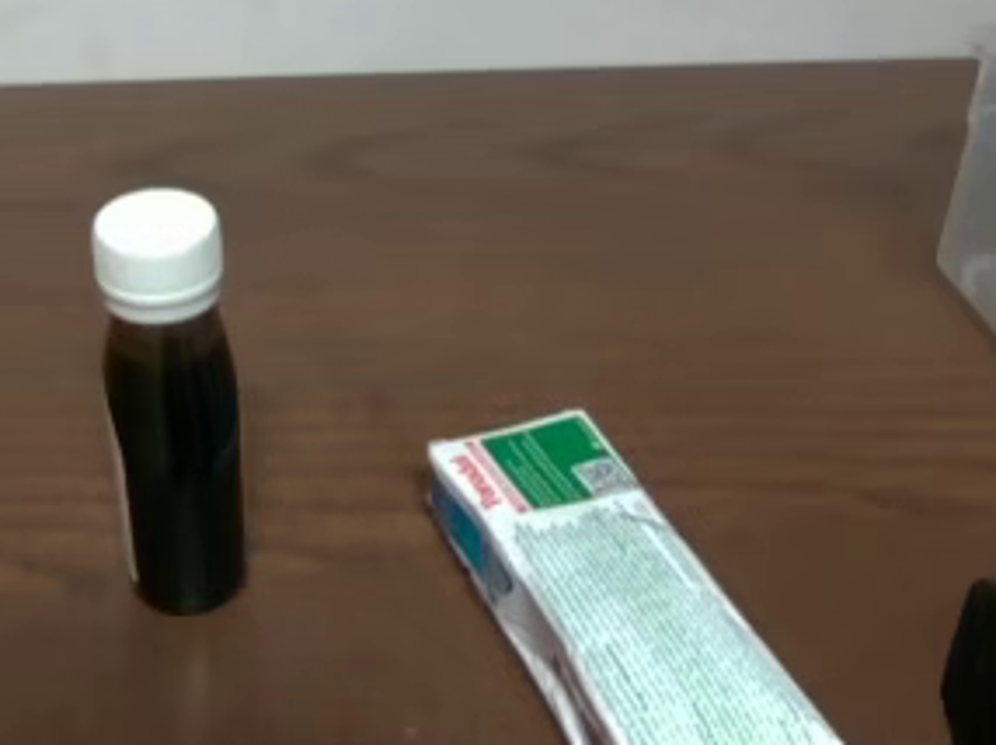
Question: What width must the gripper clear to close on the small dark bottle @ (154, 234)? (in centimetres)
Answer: 3.0 cm

